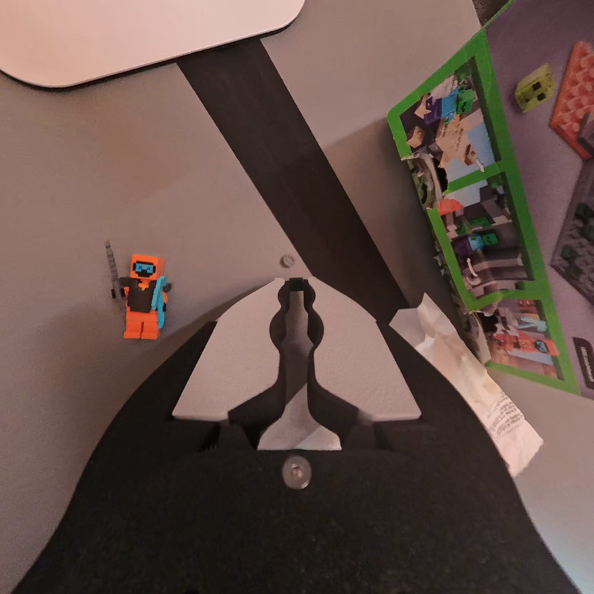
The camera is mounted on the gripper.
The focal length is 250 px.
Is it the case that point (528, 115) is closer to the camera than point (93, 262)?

yes

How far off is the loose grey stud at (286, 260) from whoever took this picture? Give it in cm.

15.3

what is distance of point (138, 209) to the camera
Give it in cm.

13.5

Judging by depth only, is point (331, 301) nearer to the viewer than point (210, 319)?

yes

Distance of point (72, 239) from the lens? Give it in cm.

12.9

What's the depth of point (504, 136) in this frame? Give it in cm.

11.4

